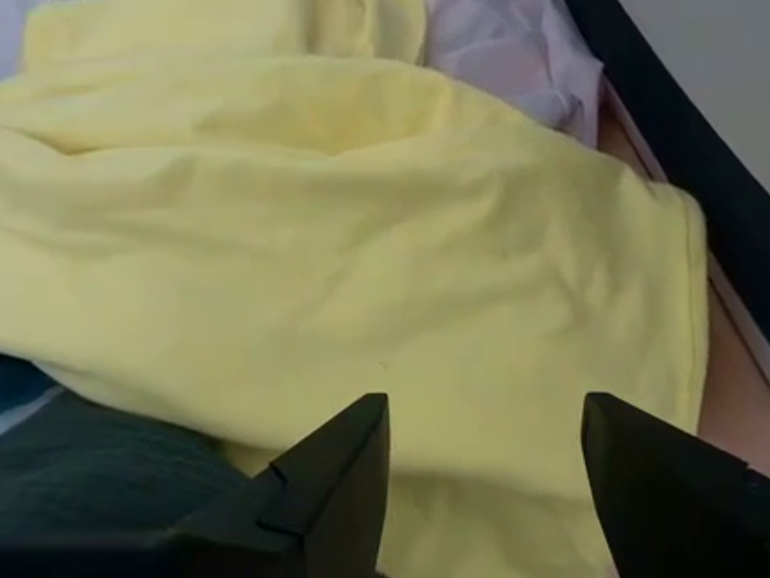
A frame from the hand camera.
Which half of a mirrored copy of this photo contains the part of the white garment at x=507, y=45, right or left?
Left
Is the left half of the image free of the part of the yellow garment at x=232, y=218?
No
